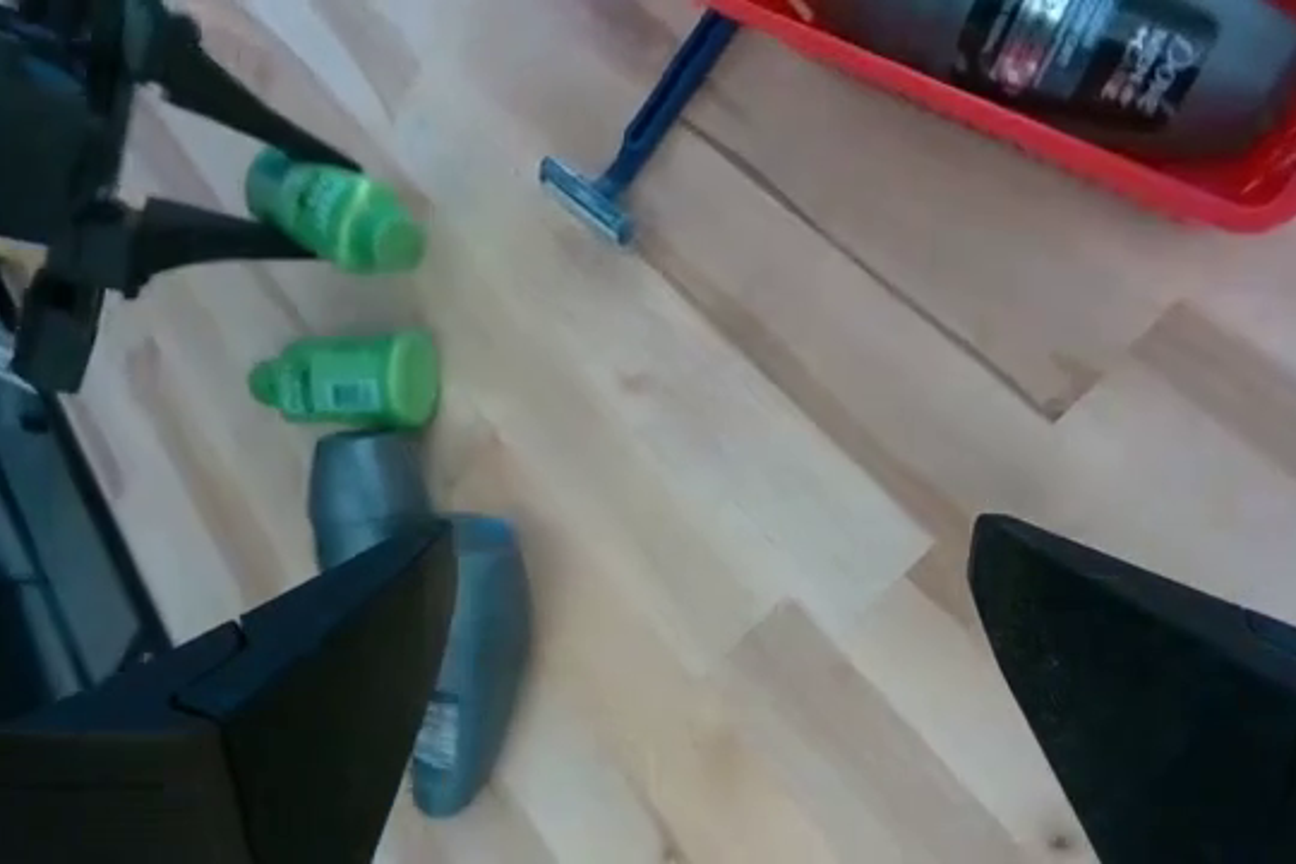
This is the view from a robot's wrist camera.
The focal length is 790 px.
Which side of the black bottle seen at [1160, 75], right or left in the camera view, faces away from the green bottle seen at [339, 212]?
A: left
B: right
B
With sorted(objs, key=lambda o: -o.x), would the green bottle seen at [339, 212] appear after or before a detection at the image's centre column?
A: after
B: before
A
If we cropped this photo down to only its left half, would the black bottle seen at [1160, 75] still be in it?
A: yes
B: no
B
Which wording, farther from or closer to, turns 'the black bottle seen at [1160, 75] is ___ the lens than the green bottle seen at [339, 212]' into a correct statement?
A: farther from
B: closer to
B
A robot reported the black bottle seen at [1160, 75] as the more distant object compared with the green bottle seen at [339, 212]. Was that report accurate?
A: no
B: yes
A
